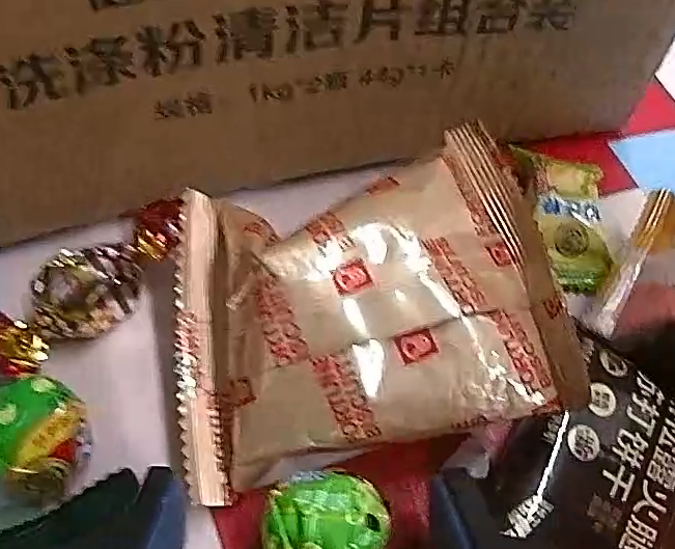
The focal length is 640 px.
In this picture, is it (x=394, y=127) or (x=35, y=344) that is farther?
(x=394, y=127)

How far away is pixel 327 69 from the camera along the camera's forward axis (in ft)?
0.461

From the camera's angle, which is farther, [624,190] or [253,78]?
[624,190]

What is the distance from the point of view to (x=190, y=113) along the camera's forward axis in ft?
0.457

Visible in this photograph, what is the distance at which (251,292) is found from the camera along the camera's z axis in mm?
122

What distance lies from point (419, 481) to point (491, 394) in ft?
0.099

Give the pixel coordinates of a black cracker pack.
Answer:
(615, 478)

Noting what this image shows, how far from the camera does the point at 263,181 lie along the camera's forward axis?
0.168 metres

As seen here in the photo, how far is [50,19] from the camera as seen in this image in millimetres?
106

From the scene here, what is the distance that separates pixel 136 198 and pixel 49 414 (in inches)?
2.47

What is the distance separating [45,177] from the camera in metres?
0.140

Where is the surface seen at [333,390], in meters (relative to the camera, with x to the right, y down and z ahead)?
(-0.001, 0.021, 0.117)

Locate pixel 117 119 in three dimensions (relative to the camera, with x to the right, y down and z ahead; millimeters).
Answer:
(-48, -35, 134)

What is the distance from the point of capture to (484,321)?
0.397ft

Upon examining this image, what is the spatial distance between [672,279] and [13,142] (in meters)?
0.156

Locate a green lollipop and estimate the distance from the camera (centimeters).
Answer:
[325, 530], 10.8 centimeters

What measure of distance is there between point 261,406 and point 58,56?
3.18 inches

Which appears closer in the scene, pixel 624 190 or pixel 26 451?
pixel 26 451

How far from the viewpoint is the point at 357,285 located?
11.9 cm
